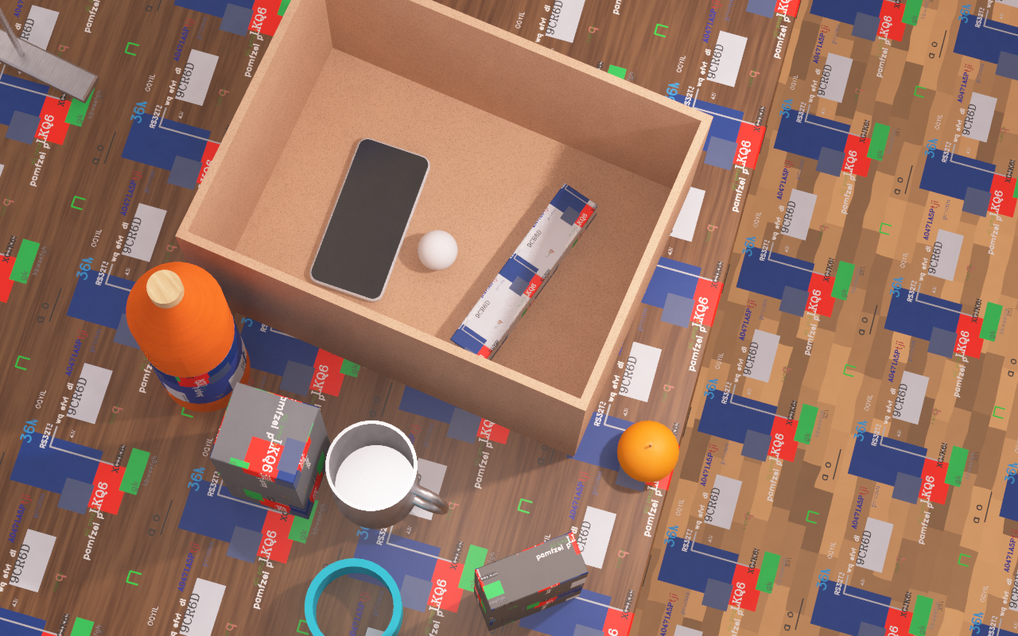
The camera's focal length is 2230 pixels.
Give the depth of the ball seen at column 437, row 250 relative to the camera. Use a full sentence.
Seen from the camera, the ball seen at column 437, row 250 lies at a depth of 218cm.
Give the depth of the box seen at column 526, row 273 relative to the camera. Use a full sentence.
Seen from the camera, the box seen at column 526, row 273 lies at a depth of 218cm.
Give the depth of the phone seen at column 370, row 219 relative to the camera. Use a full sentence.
Seen from the camera, the phone seen at column 370, row 219 lies at a depth of 222cm.
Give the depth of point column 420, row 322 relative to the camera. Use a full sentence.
Seen from the camera, point column 420, row 322 lies at a depth of 221cm.
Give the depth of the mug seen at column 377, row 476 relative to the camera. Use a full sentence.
Seen from the camera, the mug seen at column 377, row 476 lies at a depth of 217cm.
